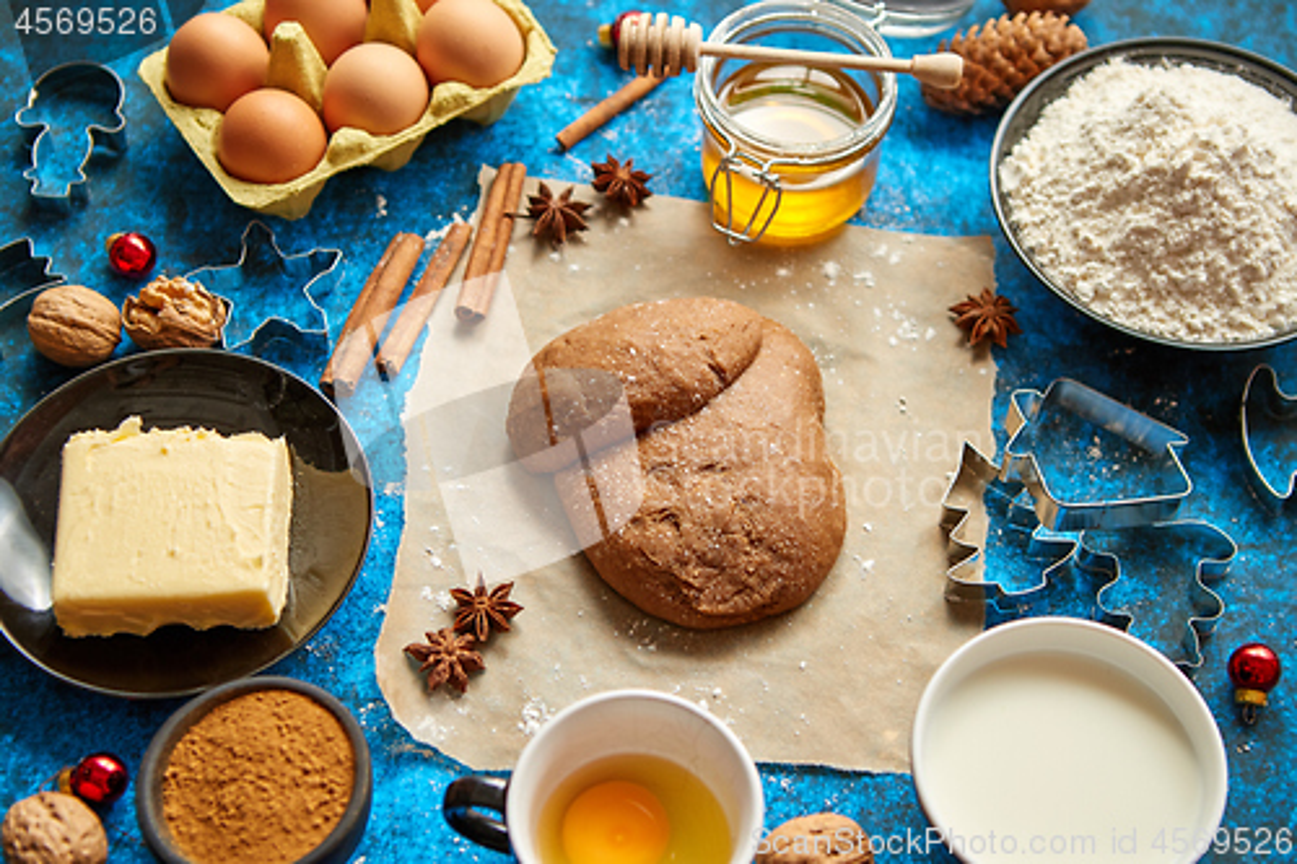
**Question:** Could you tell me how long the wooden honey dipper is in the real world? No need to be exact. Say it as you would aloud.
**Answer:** One hundred forty-seven millimetres.

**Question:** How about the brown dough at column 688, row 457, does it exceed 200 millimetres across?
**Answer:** No.

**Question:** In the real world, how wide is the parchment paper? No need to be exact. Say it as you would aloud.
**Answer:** Two hundred seventy-two millimetres.

